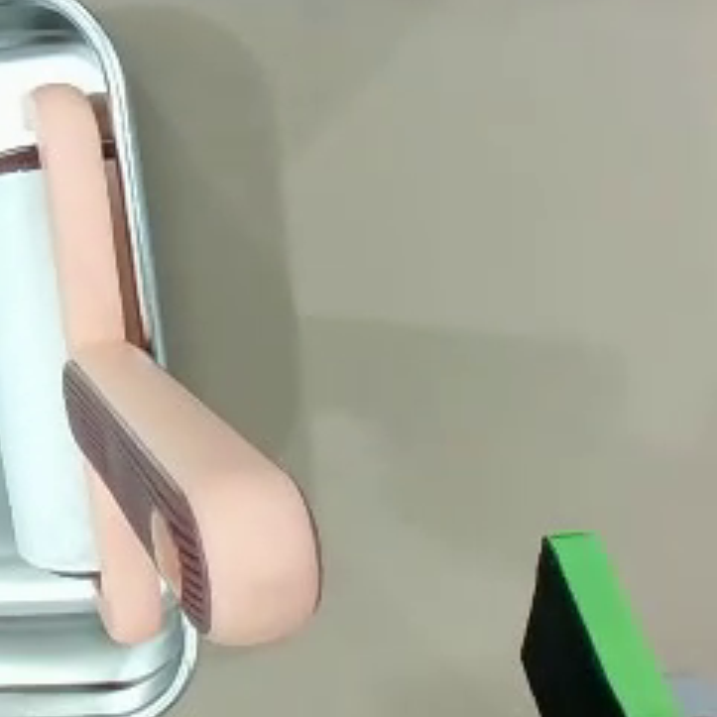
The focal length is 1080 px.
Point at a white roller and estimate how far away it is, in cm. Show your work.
Location: (16, 281)
Edges: (0, 175), (57, 572)
Apparent size = √((57 − 0)² + (572 − 175)²) = 401 px
True size ≈ 9.8 cm
Depth = focal length × true size / apparent size = 1080 × 9.8 / 401 = 26.4 cm
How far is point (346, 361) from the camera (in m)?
0.290
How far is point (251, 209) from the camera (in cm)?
28.6
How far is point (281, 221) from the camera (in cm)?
28.6
